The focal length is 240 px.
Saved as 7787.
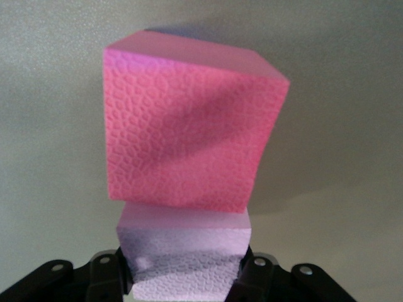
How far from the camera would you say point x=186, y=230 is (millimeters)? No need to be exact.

110 millimeters

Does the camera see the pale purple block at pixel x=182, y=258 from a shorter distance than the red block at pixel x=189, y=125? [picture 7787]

no

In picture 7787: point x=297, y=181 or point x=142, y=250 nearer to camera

point x=142, y=250

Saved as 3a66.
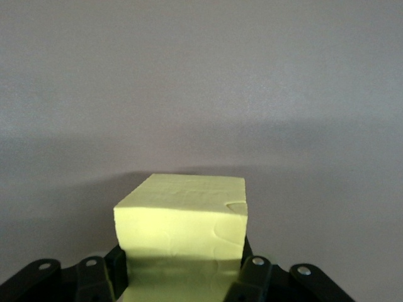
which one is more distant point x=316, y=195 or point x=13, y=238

point x=316, y=195

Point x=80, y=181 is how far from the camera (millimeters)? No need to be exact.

200 millimeters

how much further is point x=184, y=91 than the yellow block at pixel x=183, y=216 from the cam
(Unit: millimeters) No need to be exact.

102 millimeters

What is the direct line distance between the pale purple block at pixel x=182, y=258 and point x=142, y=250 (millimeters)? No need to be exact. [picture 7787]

20 millimeters

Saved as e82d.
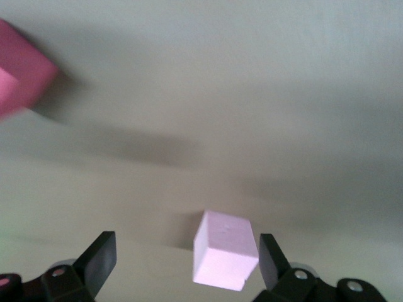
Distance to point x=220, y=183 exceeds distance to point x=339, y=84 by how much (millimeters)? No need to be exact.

53 millimeters

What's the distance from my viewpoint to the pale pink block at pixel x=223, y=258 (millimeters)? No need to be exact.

261 millimeters

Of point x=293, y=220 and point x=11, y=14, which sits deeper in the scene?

point x=293, y=220

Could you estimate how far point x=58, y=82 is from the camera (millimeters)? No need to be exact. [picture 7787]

134 millimeters

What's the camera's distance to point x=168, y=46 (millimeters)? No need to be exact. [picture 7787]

93 millimeters

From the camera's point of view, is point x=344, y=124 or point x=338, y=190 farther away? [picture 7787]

point x=338, y=190

